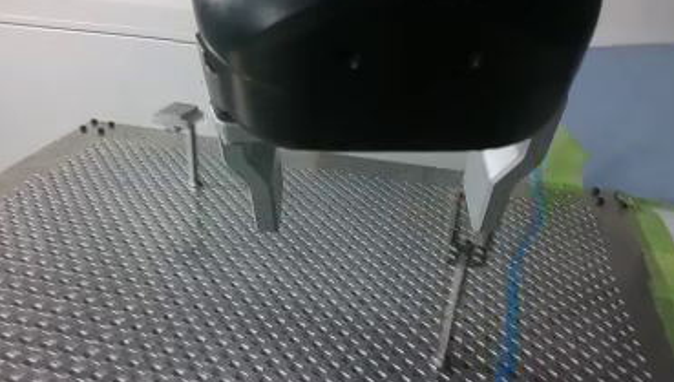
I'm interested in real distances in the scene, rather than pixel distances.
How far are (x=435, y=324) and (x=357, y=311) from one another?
7.4 centimetres

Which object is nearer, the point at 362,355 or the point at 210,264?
the point at 362,355

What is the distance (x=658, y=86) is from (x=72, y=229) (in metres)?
0.998

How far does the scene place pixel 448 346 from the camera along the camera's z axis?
0.462 metres

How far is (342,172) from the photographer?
0.790 m

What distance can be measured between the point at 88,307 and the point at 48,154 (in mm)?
368

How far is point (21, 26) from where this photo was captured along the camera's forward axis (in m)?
1.383

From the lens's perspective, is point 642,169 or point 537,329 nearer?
point 537,329

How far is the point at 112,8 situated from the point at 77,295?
1.206 m

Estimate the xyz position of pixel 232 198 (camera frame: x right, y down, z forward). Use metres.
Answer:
(-0.133, 0.009, 0.707)

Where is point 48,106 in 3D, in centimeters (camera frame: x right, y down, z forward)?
(-76.8, -22.4, 148.3)

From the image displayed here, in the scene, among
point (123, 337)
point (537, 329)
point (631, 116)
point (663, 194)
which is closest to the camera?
point (123, 337)

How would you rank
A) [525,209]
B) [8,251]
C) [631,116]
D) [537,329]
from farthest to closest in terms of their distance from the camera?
1. [631,116]
2. [525,209]
3. [8,251]
4. [537,329]

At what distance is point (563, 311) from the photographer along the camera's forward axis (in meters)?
0.542

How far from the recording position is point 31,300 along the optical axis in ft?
1.682

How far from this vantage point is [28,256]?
0.572 metres

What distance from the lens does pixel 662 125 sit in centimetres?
95.8

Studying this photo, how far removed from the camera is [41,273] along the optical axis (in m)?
0.550

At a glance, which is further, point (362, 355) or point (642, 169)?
point (642, 169)

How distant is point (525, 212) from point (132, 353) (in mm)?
494

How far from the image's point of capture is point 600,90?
3.420 feet

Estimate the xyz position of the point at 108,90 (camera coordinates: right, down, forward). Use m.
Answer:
(-0.579, -0.255, 1.413)

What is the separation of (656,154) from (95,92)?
126.3 cm
